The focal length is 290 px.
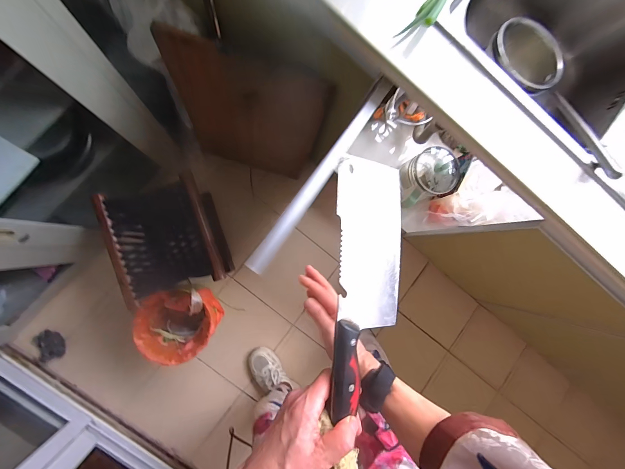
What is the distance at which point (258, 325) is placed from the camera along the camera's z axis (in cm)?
109.0

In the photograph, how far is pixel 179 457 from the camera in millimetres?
1004

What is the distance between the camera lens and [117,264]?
73.1 cm

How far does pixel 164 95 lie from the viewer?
0.872 m

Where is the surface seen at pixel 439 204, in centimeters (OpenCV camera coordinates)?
(44.7, -10.3, 100.6)

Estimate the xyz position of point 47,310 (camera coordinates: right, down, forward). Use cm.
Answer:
(-84.9, 24.5, 92.2)

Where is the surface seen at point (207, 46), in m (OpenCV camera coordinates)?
(-0.206, -0.369, 0.565)

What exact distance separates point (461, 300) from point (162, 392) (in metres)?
1.198

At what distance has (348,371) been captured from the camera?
286 mm

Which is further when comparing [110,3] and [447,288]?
[447,288]

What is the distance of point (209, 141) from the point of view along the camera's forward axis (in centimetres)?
101.2

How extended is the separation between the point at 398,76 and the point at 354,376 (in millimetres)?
413

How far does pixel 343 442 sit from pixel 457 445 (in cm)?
14.6

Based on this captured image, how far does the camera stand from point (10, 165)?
0.518 metres

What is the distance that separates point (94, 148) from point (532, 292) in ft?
5.270

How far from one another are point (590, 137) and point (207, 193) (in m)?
1.034

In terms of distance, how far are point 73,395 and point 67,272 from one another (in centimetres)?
40.1

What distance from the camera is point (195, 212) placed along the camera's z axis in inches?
30.96

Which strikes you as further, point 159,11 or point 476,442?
point 159,11

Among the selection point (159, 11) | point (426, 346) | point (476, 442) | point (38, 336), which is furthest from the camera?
point (426, 346)

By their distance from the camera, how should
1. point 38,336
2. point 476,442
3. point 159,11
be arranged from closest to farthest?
point 476,442 → point 159,11 → point 38,336

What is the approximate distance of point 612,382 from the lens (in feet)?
4.478
